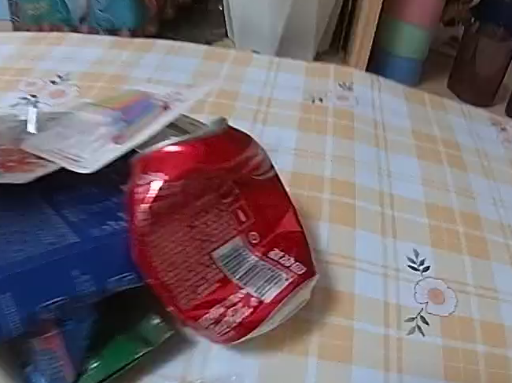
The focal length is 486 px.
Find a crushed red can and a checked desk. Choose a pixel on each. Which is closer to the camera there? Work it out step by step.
Crushed red can: at (219, 237), depth: about 23.3 cm
Checked desk: at (464, 246), depth: about 31.8 cm
Compare the depths: 23.3 < 31.8
Closer: crushed red can
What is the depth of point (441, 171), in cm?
37.3
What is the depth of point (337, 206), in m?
0.330
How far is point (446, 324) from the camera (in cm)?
27.2
